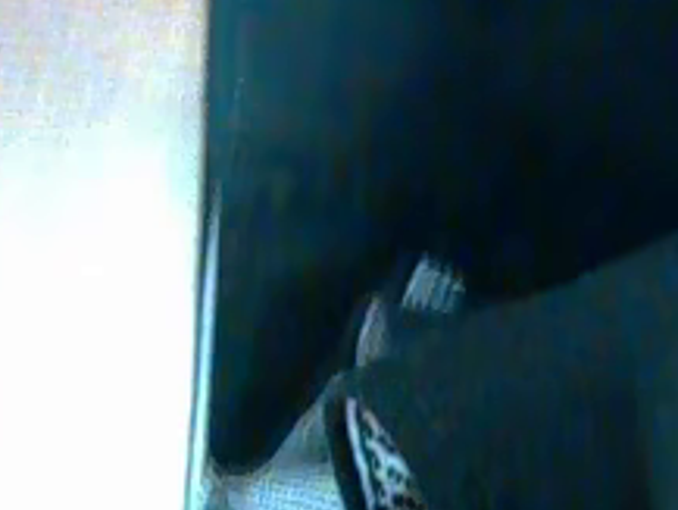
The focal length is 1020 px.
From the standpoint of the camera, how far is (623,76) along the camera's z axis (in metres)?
0.20

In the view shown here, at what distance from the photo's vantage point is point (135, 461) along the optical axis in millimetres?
219

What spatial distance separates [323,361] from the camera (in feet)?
0.70

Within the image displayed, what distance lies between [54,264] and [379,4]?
77 mm

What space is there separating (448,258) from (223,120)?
0.05m

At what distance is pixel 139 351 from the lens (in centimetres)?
21.4

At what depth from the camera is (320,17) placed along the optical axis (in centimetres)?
19.8

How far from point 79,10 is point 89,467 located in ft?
0.29

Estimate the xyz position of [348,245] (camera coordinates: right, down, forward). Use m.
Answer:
(0.003, -0.002, 0.207)

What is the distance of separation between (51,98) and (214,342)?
2.06 inches

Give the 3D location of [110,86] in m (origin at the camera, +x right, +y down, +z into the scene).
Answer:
(-0.039, -0.030, 0.201)

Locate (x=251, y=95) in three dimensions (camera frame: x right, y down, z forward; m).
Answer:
(-0.015, -0.029, 0.201)

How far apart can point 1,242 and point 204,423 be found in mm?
50

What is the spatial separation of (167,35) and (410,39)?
0.04 m

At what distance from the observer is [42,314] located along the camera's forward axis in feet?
0.69

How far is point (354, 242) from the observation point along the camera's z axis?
0.21m

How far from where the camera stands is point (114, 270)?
210 mm

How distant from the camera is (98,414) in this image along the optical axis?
217 millimetres
